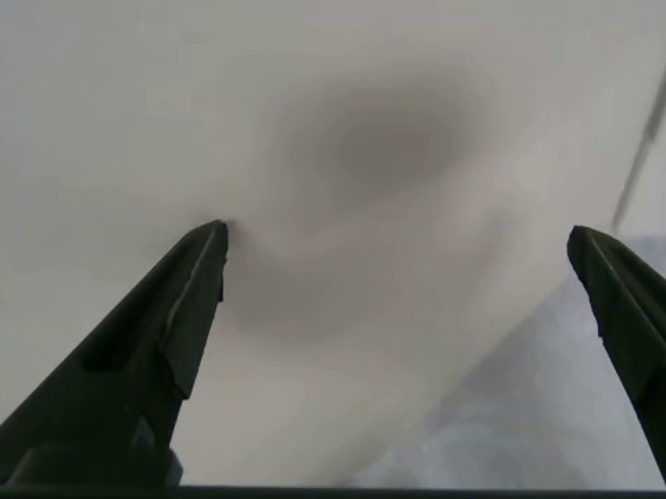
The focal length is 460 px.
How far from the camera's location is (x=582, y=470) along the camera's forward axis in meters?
0.543

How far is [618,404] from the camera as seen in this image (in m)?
0.548

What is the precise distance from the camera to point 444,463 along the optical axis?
61.7 cm

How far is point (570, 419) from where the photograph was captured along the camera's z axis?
56.5 centimetres

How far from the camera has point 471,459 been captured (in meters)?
0.604

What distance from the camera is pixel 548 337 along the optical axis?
0.606 m

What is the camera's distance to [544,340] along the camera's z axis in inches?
23.89

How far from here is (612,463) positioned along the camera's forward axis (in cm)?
53.1
